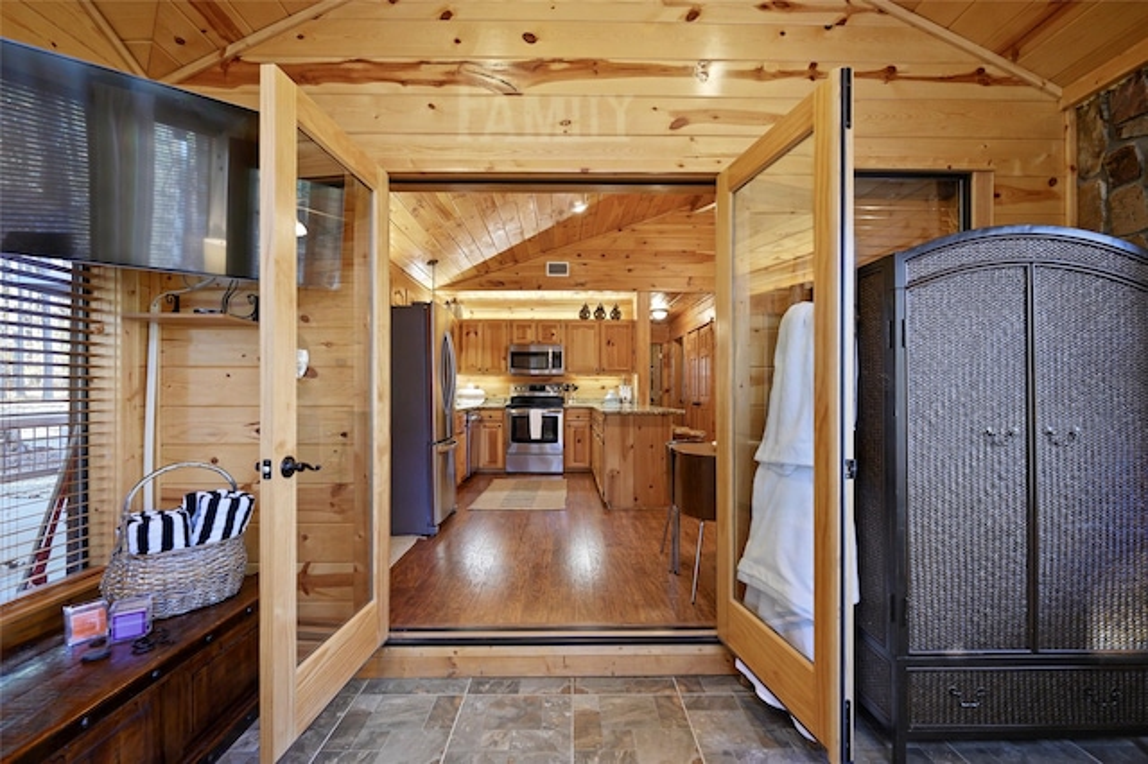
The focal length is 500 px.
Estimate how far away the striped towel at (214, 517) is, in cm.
179.9
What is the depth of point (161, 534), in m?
1.666
